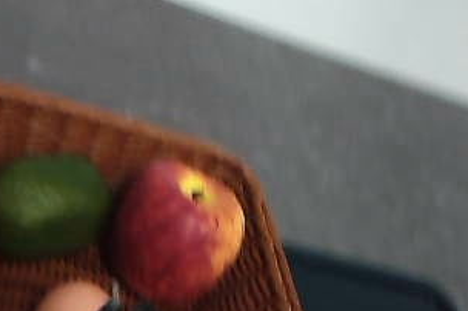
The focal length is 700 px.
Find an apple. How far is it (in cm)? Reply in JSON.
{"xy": [179, 225], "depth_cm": 35.5}
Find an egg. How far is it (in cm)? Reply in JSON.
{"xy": [73, 304], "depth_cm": 32.3}
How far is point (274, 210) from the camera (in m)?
0.533
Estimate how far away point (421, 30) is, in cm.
78.5
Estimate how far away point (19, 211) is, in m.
0.345
